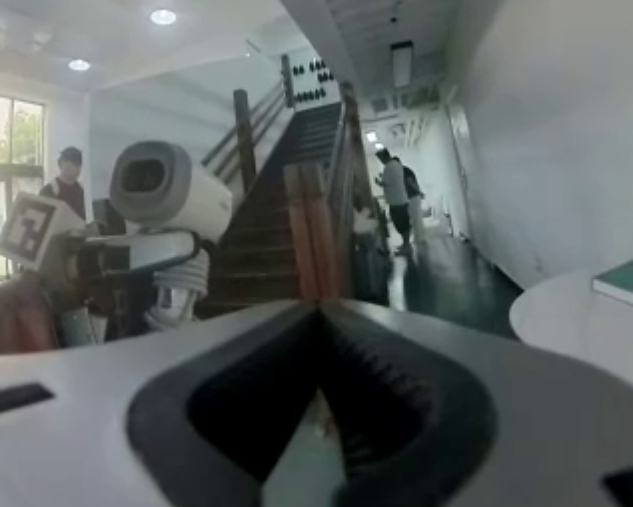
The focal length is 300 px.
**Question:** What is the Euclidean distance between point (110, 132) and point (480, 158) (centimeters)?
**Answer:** about 355.6 cm

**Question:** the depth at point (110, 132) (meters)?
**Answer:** about 1.876 m

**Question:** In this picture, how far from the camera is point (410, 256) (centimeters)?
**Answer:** about 458.7 cm

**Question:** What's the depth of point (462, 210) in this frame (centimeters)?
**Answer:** about 448.1 cm

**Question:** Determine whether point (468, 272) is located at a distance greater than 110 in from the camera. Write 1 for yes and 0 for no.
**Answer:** 1

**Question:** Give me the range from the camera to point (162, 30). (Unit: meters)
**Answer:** about 4.825 m

